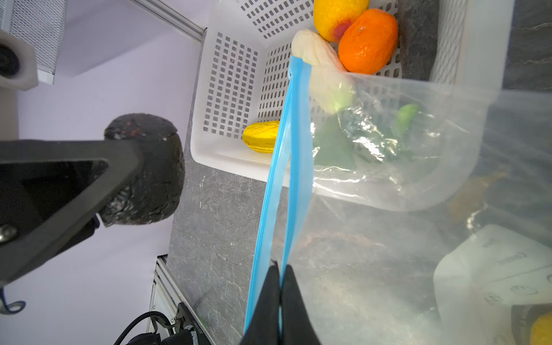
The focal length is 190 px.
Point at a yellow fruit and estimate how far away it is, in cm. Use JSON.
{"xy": [261, 132], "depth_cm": 28.6}
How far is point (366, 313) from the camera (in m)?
0.217
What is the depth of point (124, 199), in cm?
11.2
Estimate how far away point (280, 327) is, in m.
0.064
